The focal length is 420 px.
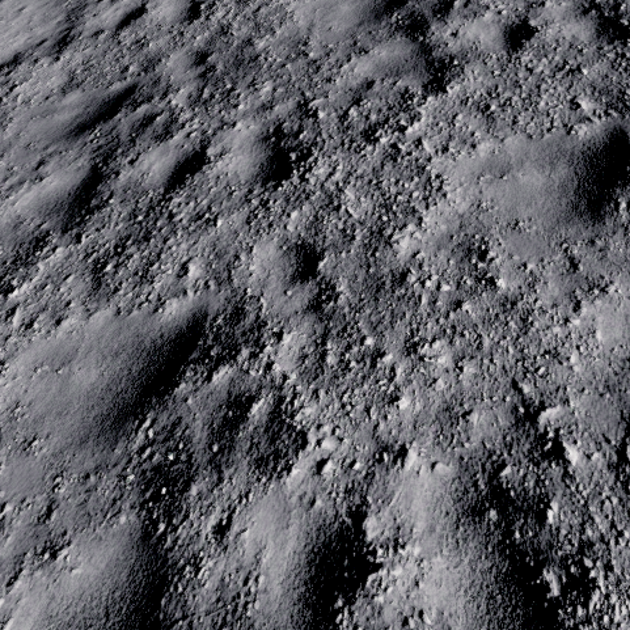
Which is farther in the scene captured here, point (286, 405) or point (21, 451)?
point (21, 451)

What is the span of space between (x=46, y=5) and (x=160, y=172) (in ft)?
18.4

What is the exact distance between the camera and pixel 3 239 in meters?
4.67

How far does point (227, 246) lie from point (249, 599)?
8.99 feet

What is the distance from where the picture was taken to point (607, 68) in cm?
418

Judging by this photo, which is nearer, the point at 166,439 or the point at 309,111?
the point at 166,439

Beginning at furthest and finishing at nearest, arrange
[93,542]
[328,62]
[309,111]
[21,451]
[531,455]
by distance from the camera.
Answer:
[328,62]
[309,111]
[21,451]
[93,542]
[531,455]

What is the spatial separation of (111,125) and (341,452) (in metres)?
5.04

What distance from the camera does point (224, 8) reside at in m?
6.58

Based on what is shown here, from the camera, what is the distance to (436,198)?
372cm

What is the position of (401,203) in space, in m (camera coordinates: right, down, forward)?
(0.80, -1.01, 3.77)

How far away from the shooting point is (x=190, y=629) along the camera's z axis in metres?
2.37

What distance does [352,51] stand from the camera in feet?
17.3

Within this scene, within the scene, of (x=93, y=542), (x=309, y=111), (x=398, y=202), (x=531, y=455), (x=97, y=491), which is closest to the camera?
(x=531, y=455)

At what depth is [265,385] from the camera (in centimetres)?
309

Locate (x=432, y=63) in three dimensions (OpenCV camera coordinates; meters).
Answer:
(1.40, -2.93, 4.84)

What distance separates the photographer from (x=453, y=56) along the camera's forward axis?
483 centimetres

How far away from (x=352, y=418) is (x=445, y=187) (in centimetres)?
230

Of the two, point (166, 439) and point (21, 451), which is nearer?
point (166, 439)

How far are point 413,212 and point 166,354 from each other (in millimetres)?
2390

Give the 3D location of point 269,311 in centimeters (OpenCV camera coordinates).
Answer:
(-35, -3, 344)

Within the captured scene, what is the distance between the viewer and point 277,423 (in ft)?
9.57

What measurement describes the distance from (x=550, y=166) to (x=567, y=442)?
252 cm
